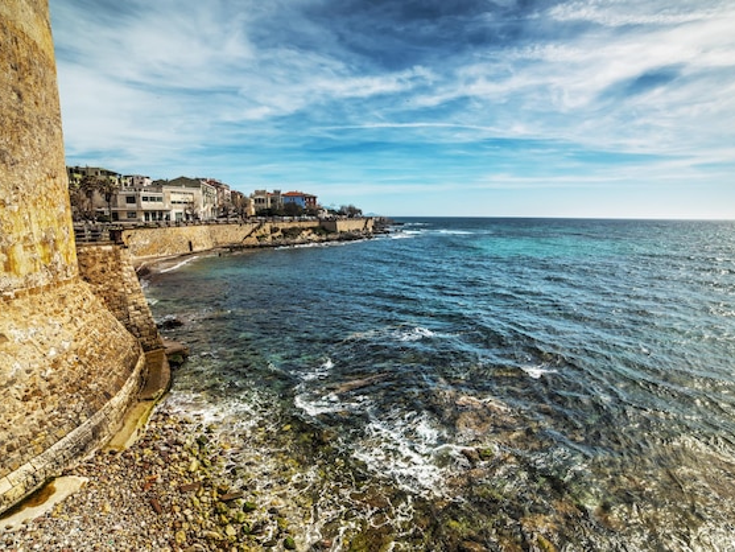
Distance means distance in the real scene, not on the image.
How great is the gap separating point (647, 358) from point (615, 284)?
21.3 meters

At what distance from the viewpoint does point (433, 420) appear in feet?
41.0

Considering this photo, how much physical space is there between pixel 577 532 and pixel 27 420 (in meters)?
12.5

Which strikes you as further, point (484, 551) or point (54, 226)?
point (54, 226)

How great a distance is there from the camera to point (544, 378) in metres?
15.4

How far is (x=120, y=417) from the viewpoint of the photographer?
37.2 feet

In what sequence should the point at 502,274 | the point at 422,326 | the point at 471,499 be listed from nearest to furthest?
the point at 471,499, the point at 422,326, the point at 502,274

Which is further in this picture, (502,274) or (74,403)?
(502,274)

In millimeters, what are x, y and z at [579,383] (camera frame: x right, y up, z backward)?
(8492, -4305, -15041)

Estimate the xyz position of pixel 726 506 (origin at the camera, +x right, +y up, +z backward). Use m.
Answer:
(8.50, -5.46, -8.94)

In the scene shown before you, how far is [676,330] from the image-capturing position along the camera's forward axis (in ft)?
70.9

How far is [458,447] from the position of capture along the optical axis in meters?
11.1

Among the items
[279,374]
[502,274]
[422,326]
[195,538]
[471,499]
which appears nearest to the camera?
[195,538]

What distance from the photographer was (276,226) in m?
78.3

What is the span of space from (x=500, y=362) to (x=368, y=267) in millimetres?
31644

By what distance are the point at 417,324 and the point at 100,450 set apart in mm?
16944

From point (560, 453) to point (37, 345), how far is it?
14233mm

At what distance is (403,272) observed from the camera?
144ft

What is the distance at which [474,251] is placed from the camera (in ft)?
230

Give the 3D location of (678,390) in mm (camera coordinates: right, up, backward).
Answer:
(12068, -4428, -14613)

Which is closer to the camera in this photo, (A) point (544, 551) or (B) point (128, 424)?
(A) point (544, 551)

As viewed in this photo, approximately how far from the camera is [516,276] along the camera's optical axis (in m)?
41.0

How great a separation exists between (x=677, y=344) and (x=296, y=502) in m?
20.8
